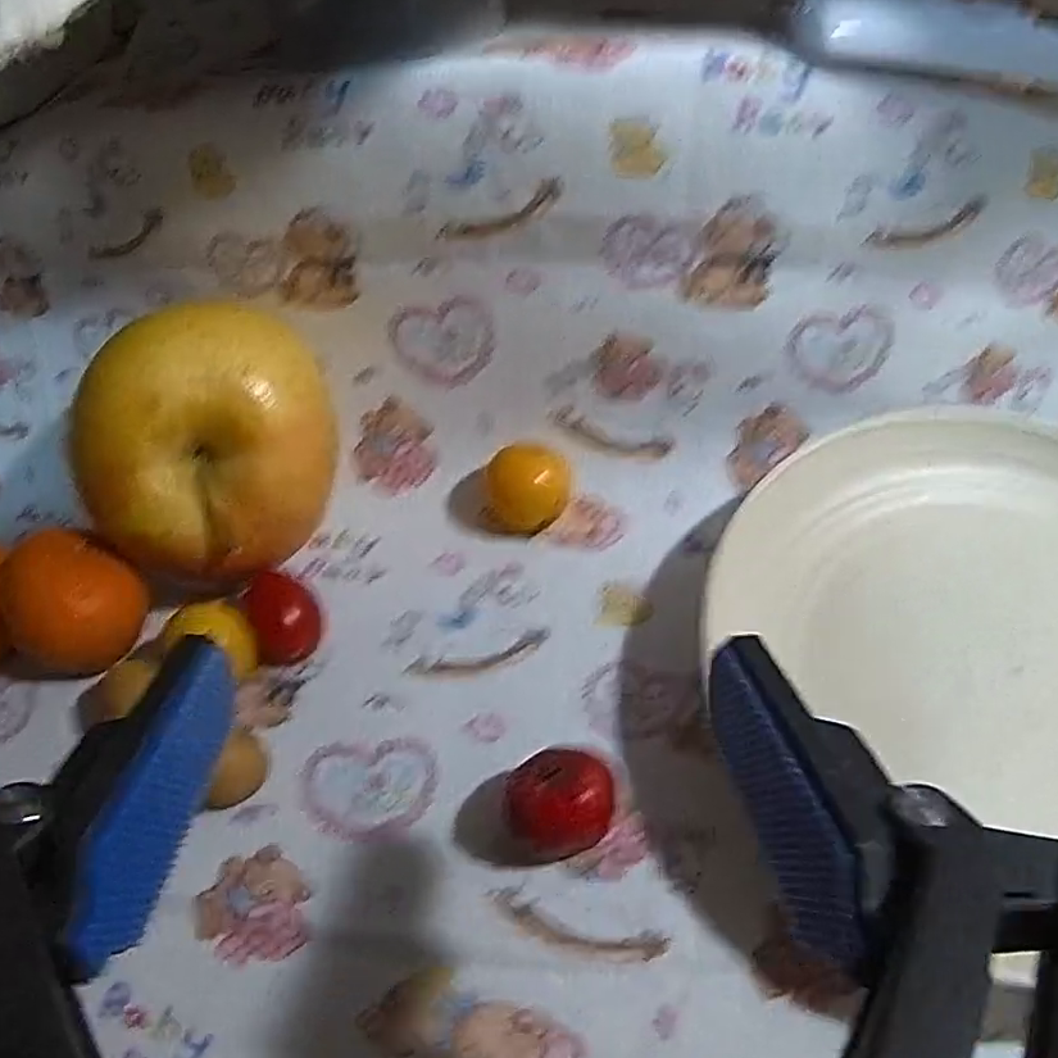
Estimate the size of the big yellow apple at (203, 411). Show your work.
True size ≈ 8.3 cm
Endpoints: (203, 303), (203, 581)
Size in pixels = 581 - 303 = 278 px
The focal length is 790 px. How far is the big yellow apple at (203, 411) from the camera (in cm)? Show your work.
Depth = focal length × true size / size in pixels = 790 × 8.3 / 278 = 23.6 cm
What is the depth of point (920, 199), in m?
0.199
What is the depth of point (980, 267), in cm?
20.8
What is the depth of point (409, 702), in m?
0.210
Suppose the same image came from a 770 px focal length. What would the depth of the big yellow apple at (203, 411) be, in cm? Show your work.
Depth = focal length × true size / size in pixels = 770 × 8.3 / 278 = 23.0 cm
